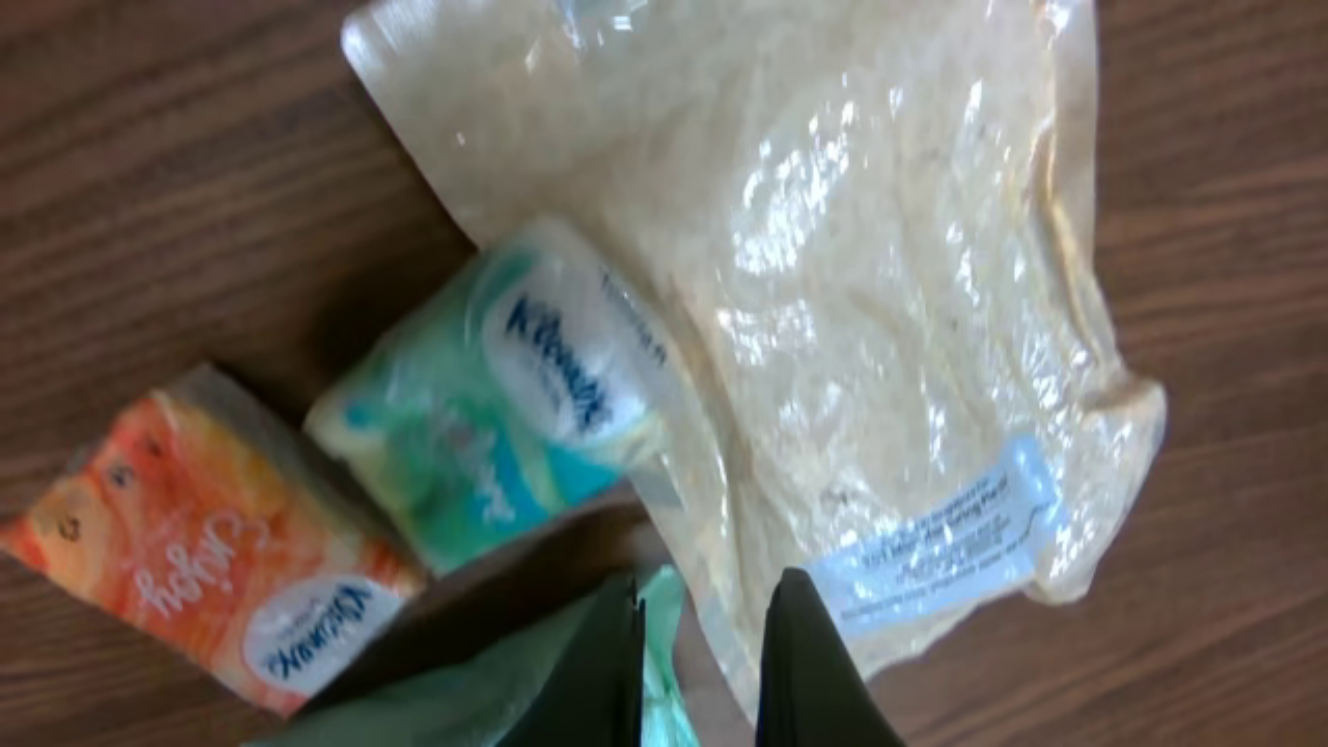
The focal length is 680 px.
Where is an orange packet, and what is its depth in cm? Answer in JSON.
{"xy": [196, 530], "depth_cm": 14.8}
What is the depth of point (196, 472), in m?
0.15
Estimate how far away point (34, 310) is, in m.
0.16
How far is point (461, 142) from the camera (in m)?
0.16
